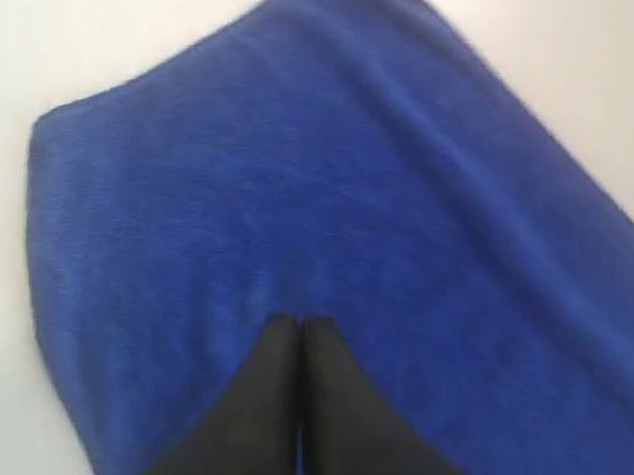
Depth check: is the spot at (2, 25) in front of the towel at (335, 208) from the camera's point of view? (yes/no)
no
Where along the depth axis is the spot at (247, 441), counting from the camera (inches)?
It's about 3 inches away.
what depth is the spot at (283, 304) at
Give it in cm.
I'd say 29 centimeters.
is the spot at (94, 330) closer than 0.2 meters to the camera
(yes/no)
no
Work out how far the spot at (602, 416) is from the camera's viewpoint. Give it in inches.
10 inches.
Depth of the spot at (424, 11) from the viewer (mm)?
Its depth is about 336 millimeters.
